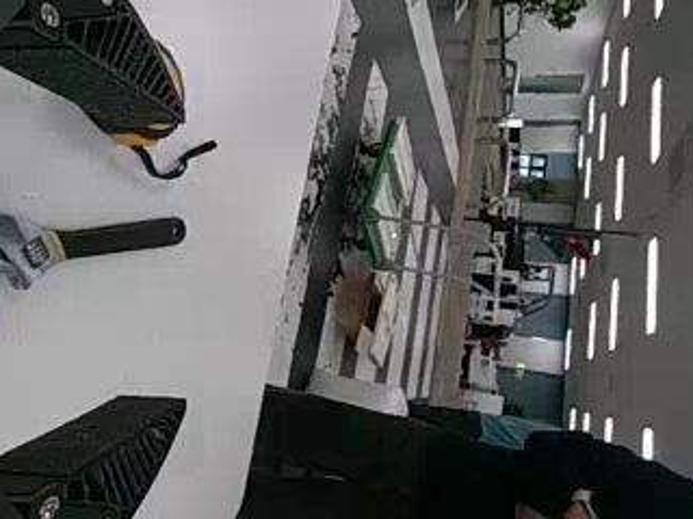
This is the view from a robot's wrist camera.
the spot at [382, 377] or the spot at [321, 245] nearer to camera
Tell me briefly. That would be the spot at [321, 245].
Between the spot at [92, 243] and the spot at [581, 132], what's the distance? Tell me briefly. That's roughly 12.17 meters.
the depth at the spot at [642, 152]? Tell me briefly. It's about 7.21 meters away.
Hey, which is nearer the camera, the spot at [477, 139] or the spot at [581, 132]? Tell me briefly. The spot at [477, 139], it seems.
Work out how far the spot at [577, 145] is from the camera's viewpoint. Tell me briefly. Estimated at 10.89 meters.
